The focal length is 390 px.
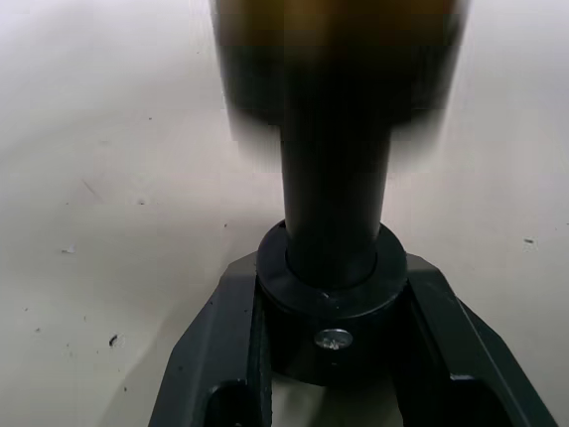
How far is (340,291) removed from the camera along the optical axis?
0.226 feet

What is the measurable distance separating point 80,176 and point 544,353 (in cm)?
15.0

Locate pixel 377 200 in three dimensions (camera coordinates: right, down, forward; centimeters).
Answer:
(1.5, -0.2, 6.1)

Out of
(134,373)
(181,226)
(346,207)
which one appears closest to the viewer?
(346,207)

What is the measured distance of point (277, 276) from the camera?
7.2 cm

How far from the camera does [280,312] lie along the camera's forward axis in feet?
0.23

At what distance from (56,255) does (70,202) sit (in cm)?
2.3

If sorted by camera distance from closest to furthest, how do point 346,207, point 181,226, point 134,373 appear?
point 346,207 → point 134,373 → point 181,226

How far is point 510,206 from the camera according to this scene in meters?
0.12

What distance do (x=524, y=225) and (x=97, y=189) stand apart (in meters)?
0.14

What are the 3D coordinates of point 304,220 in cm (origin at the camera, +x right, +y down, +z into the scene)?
(0.3, 0.1, 6.3)

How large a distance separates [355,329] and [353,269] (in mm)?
10

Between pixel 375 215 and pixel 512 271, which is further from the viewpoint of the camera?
pixel 512 271

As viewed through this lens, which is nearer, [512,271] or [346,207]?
[346,207]

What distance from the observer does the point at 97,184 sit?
0.447 ft

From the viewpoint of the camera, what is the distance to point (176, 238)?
0.387 ft

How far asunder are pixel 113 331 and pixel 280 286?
0.05m

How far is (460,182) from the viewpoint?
12.8cm

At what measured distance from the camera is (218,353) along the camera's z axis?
0.06 metres

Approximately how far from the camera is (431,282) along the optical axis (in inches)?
2.84

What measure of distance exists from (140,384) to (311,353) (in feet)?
0.15

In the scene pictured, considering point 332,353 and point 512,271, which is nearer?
point 332,353

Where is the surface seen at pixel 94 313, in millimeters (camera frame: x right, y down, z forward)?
(-50, 26, 102)
